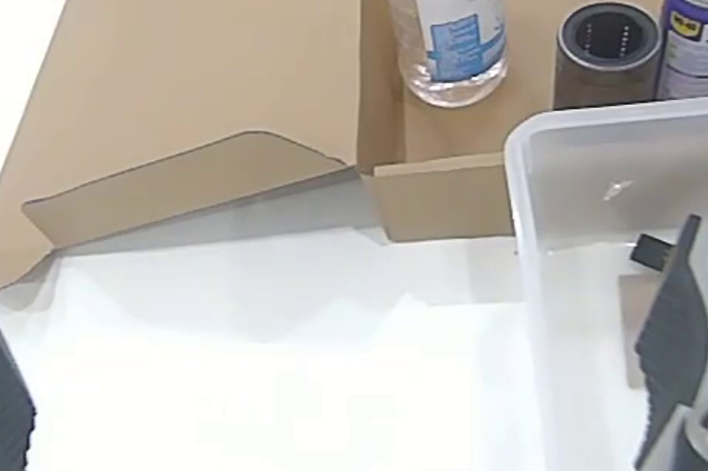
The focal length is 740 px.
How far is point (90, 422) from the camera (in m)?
0.392
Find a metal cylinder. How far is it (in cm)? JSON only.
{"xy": [605, 48], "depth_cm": 40.0}
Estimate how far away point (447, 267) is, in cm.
39.7
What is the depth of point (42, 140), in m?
0.507
